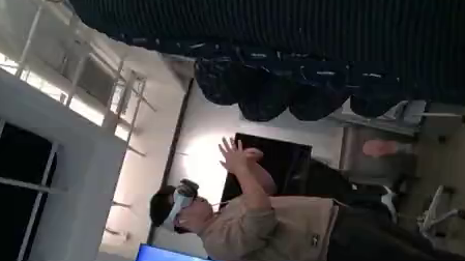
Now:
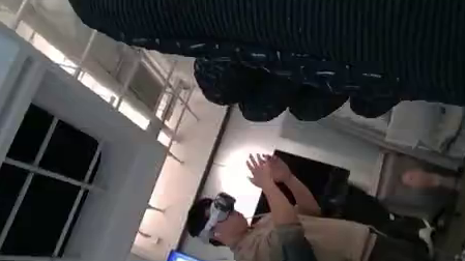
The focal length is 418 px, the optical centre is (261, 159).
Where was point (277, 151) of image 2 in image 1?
[238, 134]
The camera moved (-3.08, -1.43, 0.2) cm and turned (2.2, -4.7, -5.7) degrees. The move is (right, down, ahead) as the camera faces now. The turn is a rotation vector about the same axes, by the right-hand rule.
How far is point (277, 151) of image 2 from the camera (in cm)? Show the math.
Same point in image 1: (238, 134)
Lens distortion: small
Corrected for the turn = (238, 134) rotated by (-2.2, 4.7, 5.7) degrees = (274, 150)
Disparity in x = 274 - 277 = -3 px, too small to triangulate
Estimated depth ≈ 426.6 cm
